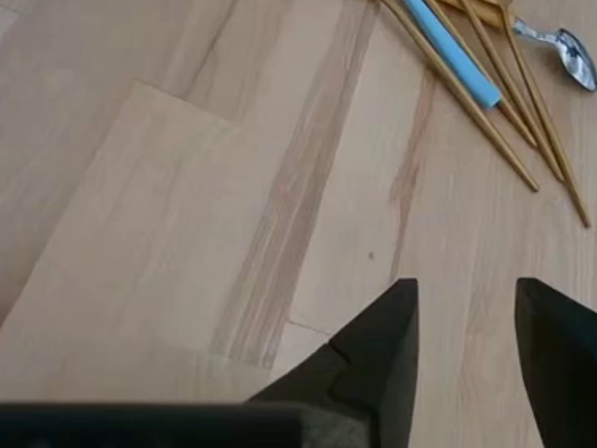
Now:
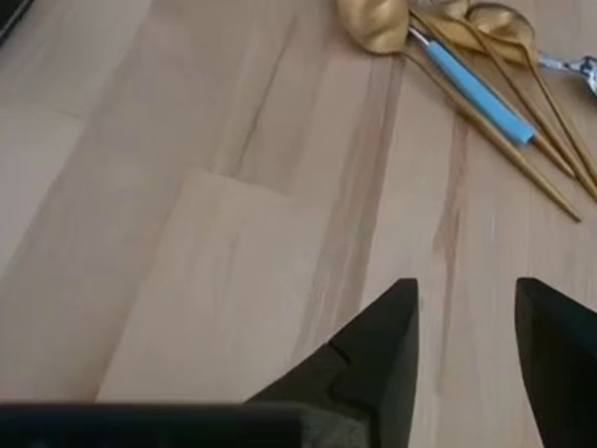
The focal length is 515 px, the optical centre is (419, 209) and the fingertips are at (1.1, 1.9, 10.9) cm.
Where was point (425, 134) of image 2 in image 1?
[392, 82]
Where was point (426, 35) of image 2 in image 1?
out of view
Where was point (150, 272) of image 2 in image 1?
[78, 192]
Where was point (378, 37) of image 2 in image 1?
out of view
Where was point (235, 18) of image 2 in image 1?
out of view
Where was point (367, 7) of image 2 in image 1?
out of view
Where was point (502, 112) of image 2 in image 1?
[473, 72]
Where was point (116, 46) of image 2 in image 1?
out of view
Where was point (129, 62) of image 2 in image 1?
out of view
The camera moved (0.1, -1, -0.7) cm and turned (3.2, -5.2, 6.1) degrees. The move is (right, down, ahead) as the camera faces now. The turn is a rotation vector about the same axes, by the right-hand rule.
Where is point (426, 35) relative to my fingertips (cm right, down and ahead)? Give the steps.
Same point in image 1: out of view, so can't triangulate
Depth ≈ 32.9 cm
Right of the camera = (x − centre x) × depth / focal length = (426 − 419) × 32.9 / 515 = 0.4 cm
Down from the camera = (y − centre y) × depth / focal length = (35 − 209) × 32.9 / 515 = -11.1 cm
Offset = (right, down, depth) − fingertips = (0.4, -11.1, 32.9) − (1.1, 1.9, 10.9) = (-0.7, -13.0, 22.0) cm
Would the fingertips close on that exact spot? no
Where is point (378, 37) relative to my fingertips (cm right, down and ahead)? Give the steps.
Same point in image 1: out of view, so can't triangulate
Depth ≈ 30.3 cm
Right of the camera = (x − centre x) × depth / focal length = (378 − 419) × 30.3 / 515 = -2.4 cm
Down from the camera = (y − centre y) × depth / focal length = (37 − 209) × 30.3 / 515 = -10.1 cm
Offset = (right, down, depth) − fingertips = (-2.4, -10.1, 30.3) − (1.1, 1.9, 10.9) = (-3.5, -12.0, 19.4) cm
Would the fingertips close on that exact spot? no
